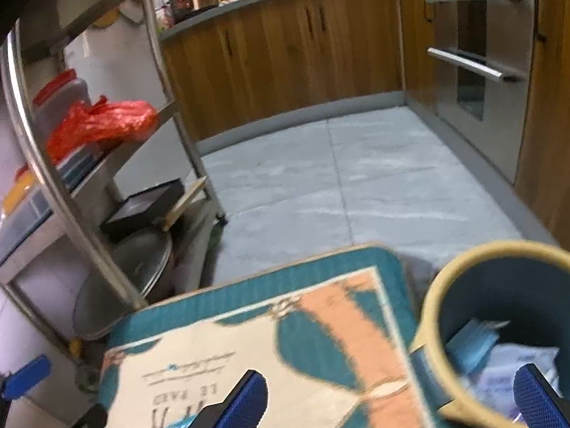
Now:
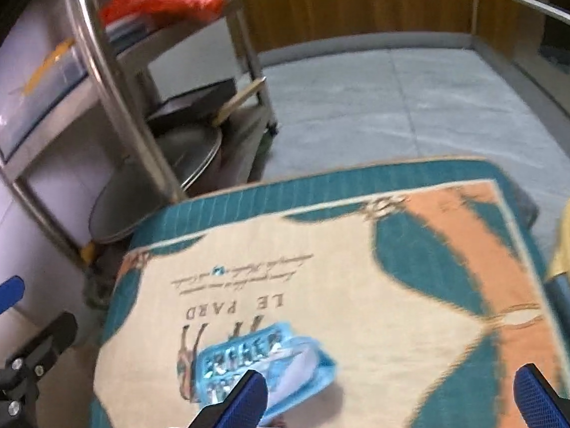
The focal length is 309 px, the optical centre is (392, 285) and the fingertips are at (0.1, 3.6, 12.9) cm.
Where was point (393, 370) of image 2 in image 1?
out of view
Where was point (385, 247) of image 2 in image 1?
[284, 341]
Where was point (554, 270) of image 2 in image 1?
[415, 345]
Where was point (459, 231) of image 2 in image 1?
[341, 321]
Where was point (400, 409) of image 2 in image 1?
out of view
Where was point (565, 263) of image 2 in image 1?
[423, 337]
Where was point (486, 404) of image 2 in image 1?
out of view
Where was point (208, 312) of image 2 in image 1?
[168, 399]
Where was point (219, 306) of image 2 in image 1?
[175, 394]
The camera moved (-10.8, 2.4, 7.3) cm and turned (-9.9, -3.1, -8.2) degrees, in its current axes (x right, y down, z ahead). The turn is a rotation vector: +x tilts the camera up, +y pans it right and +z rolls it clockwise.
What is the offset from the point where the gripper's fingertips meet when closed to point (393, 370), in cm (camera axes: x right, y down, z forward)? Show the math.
Same point in image 1: out of view, so can't triangulate
Depth ≈ 23.3 cm
Right of the camera ≈ 0.1 cm
Down from the camera ≈ 6.6 cm
Offset = (right, down, depth) − fingertips = (0.1, 6.6, 23.3) − (0.1, 3.6, 12.9) = (0.0, 3.0, 10.4) cm
Would the fingertips close on that exact spot? no
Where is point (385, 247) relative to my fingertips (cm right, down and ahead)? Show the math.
Same point in image 1: (284, 341)
Lens distortion: too large to triangulate
Depth ≈ 29.4 cm
Right of the camera = (x − centre x) × depth / focal length = (385 − 392) × 29.4 / 309 = -0.7 cm
Down from the camera = (y − centre y) × depth / focal length = (247 − 285) × 29.4 / 309 = -3.6 cm
Offset = (right, down, depth) − fingertips = (-0.7, -3.6, 29.4) − (0.1, 3.6, 12.9) = (-0.8, -7.2, 16.5) cm
Would the fingertips close on that exact spot? no
